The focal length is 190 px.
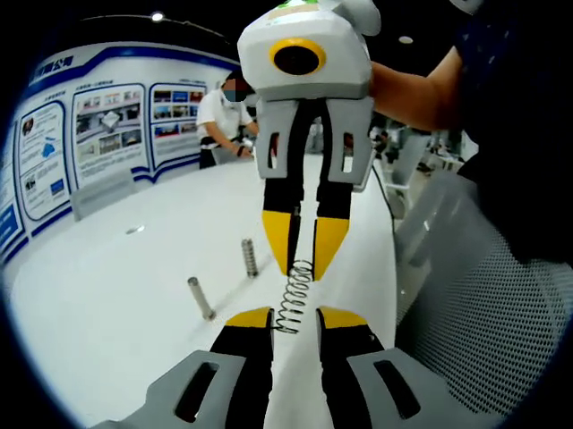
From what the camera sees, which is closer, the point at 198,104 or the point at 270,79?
the point at 270,79

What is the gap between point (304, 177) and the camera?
2.701ft

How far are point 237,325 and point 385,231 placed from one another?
1.195 ft

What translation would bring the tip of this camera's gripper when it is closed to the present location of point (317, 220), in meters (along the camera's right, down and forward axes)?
(0.012, -0.058, 0.000)

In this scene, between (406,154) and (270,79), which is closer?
(270,79)

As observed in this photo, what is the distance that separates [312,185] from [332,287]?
50.2cm

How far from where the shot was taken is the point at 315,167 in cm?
105.5

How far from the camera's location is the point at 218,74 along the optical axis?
2.204 metres

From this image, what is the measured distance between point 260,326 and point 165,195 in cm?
80.7

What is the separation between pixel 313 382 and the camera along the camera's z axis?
12.2 centimetres

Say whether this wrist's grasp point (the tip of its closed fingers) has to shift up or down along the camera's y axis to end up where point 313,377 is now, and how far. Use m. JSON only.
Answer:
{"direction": "down", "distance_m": 0.085}

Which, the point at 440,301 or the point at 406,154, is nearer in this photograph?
the point at 440,301

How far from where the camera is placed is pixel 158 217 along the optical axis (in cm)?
46.0

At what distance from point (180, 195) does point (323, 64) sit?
2.439 ft

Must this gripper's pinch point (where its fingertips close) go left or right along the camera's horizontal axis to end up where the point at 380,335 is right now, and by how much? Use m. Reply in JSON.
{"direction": "right", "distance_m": 0.092}

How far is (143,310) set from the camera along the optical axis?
177 millimetres

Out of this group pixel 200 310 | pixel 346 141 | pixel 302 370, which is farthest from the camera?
pixel 200 310

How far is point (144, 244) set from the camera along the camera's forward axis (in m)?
0.329

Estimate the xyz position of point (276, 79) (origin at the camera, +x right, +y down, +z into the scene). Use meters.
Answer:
(-0.009, -0.083, 0.089)

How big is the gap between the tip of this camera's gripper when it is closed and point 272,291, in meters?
0.125

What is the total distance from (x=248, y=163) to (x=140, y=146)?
149.5 cm

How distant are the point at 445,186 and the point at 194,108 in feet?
9.428

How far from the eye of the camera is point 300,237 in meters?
0.356

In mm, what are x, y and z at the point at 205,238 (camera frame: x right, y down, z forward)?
(-174, 38, 356)

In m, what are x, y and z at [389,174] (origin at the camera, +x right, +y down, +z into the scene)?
(0.741, -0.337, 1.266)

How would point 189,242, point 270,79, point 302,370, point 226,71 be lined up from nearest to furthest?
point 270,79 → point 302,370 → point 189,242 → point 226,71

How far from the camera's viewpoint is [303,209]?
48.1 cm
